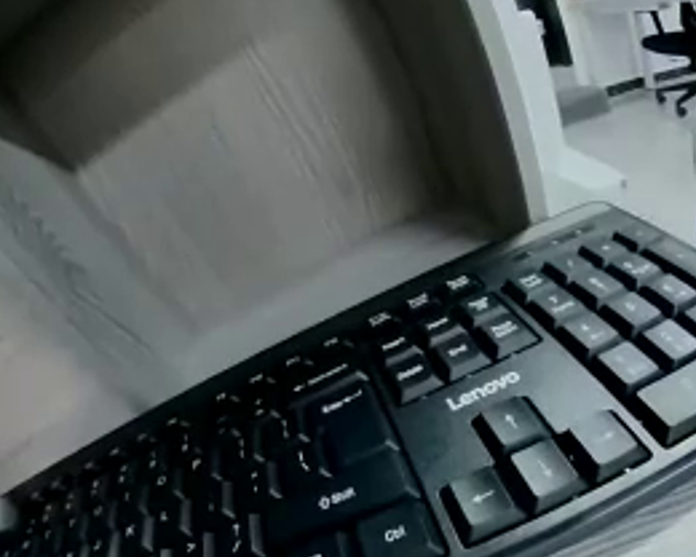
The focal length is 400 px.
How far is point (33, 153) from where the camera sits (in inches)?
9.31

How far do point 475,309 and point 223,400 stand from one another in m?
0.110

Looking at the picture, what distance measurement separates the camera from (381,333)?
16.1 cm

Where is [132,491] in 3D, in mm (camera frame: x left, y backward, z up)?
(89, -135, -81)

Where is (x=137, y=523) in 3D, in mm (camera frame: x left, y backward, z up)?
(82, -122, -88)

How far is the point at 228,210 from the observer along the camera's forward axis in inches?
11.95

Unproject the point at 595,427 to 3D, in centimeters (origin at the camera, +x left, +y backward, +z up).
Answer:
(-7.9, -11.1, -4.2)

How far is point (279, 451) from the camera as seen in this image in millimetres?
131

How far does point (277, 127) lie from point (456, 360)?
21.8 centimetres

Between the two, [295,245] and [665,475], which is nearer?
[665,475]

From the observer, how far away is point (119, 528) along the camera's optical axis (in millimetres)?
123

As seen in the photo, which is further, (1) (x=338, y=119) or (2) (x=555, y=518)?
(1) (x=338, y=119)

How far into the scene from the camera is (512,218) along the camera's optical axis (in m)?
0.223

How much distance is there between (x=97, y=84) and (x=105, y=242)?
10.9 centimetres

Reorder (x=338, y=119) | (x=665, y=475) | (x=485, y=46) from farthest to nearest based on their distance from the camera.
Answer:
1. (x=338, y=119)
2. (x=485, y=46)
3. (x=665, y=475)

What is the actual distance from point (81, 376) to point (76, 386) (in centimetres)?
1.6

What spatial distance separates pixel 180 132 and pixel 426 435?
259 millimetres

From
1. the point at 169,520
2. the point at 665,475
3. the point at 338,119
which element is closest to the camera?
the point at 665,475

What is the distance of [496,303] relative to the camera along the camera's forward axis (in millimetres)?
154

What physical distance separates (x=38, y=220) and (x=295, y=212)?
0.571 ft

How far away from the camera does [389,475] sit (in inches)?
4.43

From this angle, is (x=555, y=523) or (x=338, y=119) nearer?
(x=555, y=523)

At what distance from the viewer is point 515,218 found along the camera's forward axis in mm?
219
